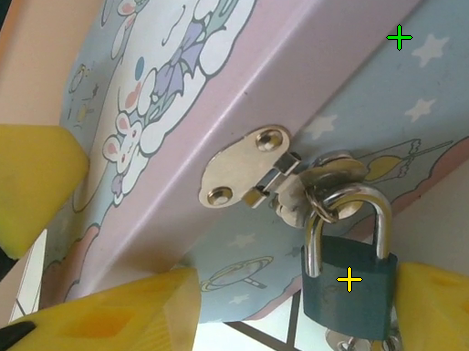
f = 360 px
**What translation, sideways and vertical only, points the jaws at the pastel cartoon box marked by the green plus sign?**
17 mm right, 62 mm up

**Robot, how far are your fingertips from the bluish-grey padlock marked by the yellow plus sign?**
15 mm

